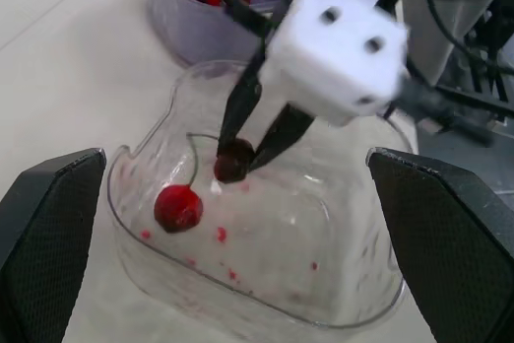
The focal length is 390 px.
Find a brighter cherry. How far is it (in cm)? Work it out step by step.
Location: (178, 208)
Endpoints: (154, 209), (202, 209)
Span in pixels = 202 - 154 = 48 px
True span: about 3.2 cm
Distance = focal length * true span / span in pixels = 390 * 3.2 / 48 = 26.0 cm
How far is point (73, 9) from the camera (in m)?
0.41
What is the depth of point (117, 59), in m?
0.36
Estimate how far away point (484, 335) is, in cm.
6.1
